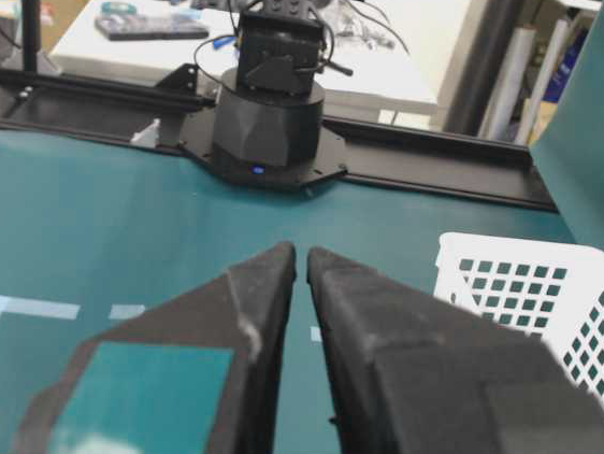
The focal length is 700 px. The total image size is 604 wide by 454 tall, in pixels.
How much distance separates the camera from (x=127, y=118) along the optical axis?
89.5cm

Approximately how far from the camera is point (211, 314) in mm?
102

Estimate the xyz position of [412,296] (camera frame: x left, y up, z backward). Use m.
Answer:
(-0.018, -0.011, -0.111)

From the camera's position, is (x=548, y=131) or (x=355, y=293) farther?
(x=548, y=131)

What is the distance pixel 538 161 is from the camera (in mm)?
959

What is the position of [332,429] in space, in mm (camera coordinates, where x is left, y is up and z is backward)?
(-22, -147, -504)

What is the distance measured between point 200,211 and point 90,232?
11.9 cm

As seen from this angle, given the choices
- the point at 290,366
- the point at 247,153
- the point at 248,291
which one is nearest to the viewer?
the point at 248,291

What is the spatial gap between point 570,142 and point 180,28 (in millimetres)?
829

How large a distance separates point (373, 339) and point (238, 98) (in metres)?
0.699

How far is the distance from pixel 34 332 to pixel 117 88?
48.7 cm

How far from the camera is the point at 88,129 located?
848mm

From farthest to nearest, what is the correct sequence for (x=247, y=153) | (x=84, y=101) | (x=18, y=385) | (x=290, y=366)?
(x=84, y=101)
(x=247, y=153)
(x=290, y=366)
(x=18, y=385)

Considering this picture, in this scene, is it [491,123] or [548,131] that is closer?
[548,131]

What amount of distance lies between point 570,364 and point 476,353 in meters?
0.520

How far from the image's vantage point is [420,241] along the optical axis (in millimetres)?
760

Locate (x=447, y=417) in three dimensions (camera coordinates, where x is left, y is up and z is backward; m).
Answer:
(-0.016, -0.021, -0.077)

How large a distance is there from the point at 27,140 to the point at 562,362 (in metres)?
0.607

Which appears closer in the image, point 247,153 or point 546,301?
point 546,301

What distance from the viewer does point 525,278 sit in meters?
0.551

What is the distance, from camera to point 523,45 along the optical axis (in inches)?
111.06

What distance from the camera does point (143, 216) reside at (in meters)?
0.701

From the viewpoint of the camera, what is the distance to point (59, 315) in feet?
1.820
